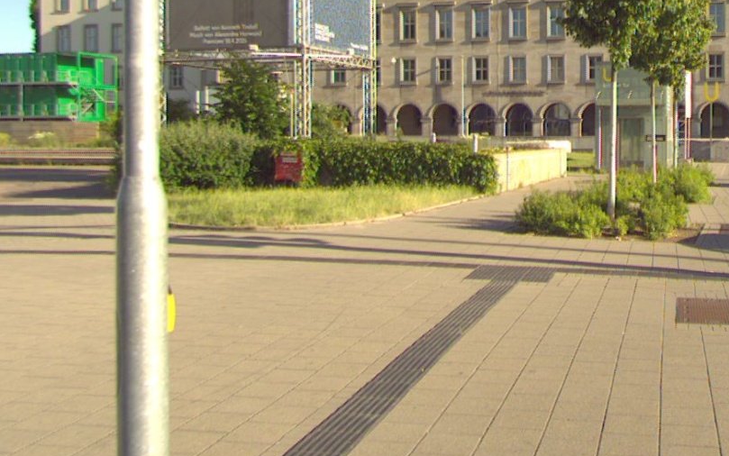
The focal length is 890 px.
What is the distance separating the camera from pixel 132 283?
31.3ft

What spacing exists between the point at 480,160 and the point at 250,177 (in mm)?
5814

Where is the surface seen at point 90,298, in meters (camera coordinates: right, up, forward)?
(-2.36, -0.57, 8.65)

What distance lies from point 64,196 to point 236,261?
14.3 m

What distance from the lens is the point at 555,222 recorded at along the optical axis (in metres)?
12.9

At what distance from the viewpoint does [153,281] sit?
953 centimetres

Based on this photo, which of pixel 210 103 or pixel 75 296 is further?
pixel 210 103

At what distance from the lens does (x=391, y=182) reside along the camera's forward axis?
21356 mm

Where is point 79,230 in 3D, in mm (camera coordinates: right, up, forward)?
(-4177, 9, 14603)

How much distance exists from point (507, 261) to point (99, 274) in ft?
14.2

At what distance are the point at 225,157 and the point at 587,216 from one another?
38.7ft

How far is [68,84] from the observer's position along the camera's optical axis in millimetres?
83334

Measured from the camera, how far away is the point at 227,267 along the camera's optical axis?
10.3 metres

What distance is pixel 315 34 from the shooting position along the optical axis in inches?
1059

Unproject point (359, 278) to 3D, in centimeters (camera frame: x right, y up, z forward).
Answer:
(-3, -49, 946)

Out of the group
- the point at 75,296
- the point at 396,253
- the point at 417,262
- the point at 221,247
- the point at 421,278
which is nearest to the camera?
the point at 75,296

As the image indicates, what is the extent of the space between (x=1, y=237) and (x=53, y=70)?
74.2 meters

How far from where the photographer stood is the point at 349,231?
13.1 meters

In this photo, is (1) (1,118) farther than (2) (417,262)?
Yes

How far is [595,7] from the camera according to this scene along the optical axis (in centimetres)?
1376

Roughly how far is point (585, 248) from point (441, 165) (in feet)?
32.8

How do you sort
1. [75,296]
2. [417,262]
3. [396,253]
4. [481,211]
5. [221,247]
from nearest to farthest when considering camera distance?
[75,296], [417,262], [396,253], [221,247], [481,211]

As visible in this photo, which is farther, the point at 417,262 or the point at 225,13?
the point at 225,13
